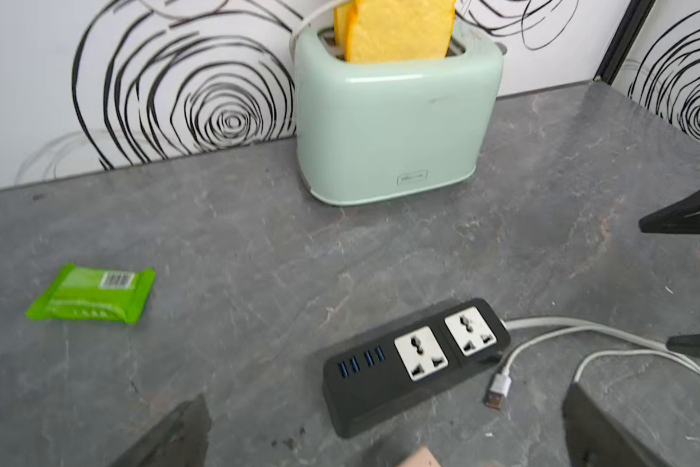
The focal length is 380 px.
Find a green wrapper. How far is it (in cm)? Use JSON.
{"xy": [86, 294], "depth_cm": 33.2}
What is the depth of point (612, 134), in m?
0.650
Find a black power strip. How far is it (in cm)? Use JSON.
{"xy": [426, 356], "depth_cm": 31.0}
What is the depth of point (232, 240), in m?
0.409
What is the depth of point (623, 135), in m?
0.649
